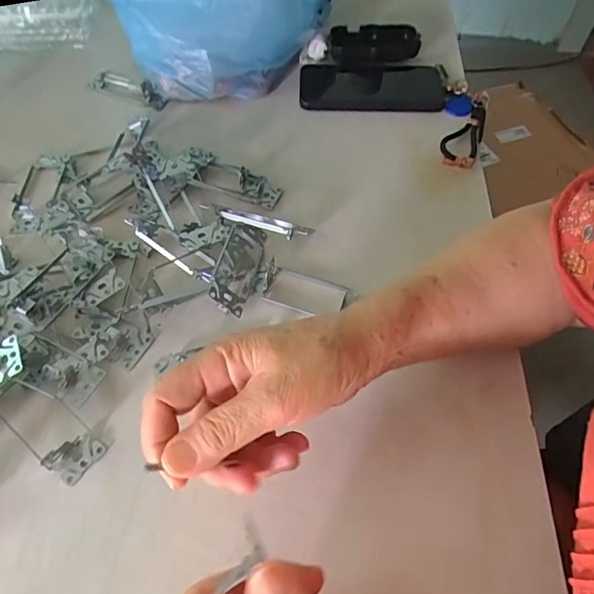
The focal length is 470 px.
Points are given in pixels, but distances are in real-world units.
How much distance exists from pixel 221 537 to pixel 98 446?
110 mm

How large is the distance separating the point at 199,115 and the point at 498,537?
50.8 centimetres

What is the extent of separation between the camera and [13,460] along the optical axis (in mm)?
332

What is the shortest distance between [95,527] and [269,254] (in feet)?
0.822

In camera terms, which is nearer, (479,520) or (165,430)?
(165,430)

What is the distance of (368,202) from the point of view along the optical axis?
1.598ft

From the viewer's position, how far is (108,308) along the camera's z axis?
1.281 ft

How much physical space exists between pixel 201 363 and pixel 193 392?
0.017 meters

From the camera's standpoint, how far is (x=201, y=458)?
0.240 m

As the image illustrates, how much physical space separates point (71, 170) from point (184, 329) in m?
0.232

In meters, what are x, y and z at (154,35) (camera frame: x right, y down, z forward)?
(-0.155, -0.283, 0.509)

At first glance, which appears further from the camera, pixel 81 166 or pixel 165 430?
pixel 81 166

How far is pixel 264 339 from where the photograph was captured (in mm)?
263

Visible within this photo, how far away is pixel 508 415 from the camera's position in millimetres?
354

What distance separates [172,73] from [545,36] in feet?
5.445

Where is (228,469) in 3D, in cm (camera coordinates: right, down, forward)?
(-3.7, 9.5, 25.8)

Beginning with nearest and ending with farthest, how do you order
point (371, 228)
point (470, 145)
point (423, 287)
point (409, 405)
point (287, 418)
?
point (287, 418) → point (423, 287) → point (409, 405) → point (371, 228) → point (470, 145)

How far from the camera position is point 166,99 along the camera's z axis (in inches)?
21.82

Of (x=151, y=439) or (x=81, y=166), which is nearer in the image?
(x=151, y=439)

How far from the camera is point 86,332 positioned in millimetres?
378

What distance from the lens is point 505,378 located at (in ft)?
1.202

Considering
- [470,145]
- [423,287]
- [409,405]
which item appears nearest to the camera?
[423,287]

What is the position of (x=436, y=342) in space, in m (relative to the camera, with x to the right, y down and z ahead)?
(0.095, 0.031, 0.320)
